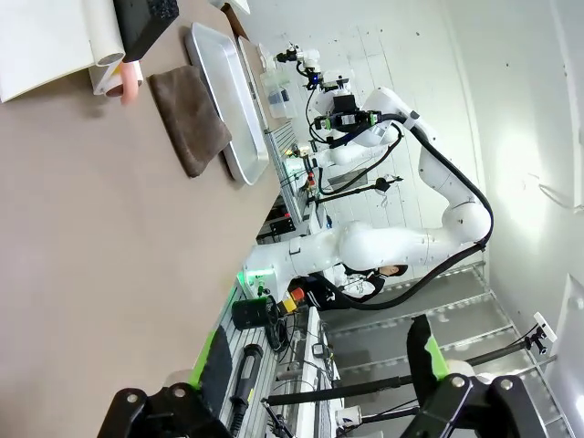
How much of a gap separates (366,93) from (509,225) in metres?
2.055

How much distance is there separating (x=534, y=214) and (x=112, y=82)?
10.062 feet

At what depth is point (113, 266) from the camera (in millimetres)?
283

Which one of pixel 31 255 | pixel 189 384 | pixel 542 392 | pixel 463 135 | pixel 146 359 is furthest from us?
pixel 463 135

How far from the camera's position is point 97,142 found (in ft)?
0.948

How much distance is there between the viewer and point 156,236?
36.4 cm

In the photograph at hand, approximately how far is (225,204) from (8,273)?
1.426 ft

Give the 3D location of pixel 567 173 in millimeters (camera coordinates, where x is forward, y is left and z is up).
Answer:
(1730, -1920, 350)

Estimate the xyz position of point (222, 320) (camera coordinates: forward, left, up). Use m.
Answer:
(0.758, 0.169, -0.232)

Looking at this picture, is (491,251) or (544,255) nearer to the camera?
(544,255)

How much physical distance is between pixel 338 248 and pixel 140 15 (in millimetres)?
796

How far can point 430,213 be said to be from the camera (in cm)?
370.9

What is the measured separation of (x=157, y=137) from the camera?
16.02 inches

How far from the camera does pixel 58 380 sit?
0.183 m

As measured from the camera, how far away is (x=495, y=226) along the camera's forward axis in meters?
3.269

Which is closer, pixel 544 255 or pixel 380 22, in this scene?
pixel 544 255

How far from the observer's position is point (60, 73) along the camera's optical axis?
0.194 metres

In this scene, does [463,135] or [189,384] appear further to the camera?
[463,135]

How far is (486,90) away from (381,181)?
5.211ft

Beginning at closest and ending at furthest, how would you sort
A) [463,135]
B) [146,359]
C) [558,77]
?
[146,359], [558,77], [463,135]

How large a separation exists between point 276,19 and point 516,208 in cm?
313.8

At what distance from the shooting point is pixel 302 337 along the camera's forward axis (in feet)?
3.743

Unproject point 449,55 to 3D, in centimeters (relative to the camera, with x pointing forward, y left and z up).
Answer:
(298.5, -169.5, 182.5)
